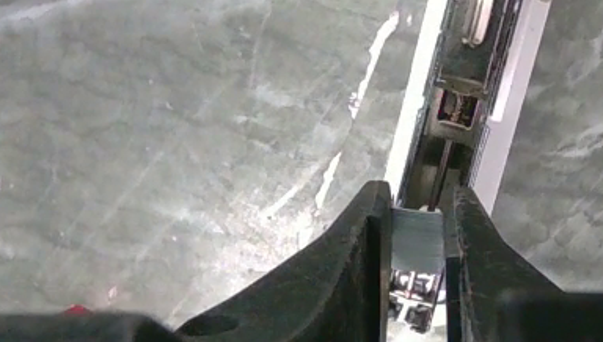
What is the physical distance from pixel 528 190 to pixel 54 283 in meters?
0.145

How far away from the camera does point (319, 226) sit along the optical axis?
19.8cm

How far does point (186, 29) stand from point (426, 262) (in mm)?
94

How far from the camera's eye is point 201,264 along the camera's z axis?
0.695ft

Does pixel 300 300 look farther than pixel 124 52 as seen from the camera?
No

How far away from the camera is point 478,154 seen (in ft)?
0.492

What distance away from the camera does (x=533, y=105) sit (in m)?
0.172

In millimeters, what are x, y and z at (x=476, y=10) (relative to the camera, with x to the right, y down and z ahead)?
(35, -32, 132)

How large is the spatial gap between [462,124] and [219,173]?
82 mm

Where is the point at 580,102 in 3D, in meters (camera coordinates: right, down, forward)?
(0.073, -0.018, 0.168)

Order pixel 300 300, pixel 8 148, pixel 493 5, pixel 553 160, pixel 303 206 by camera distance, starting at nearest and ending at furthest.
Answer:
pixel 300 300 → pixel 493 5 → pixel 553 160 → pixel 303 206 → pixel 8 148

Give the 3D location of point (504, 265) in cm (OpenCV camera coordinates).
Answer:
(2.9, 1.4, 9.5)

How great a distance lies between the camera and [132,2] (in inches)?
7.90

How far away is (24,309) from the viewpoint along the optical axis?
23.4 centimetres

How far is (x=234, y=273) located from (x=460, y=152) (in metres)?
0.087

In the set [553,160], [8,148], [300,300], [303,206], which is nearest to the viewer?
[300,300]

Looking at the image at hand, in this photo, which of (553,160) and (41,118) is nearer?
(553,160)

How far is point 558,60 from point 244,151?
0.298 ft

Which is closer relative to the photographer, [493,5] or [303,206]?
[493,5]

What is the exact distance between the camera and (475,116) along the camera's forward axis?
0.145 m

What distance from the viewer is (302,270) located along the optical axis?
10.0 centimetres

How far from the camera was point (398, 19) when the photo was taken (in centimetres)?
17.8

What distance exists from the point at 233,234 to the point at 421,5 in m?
0.085
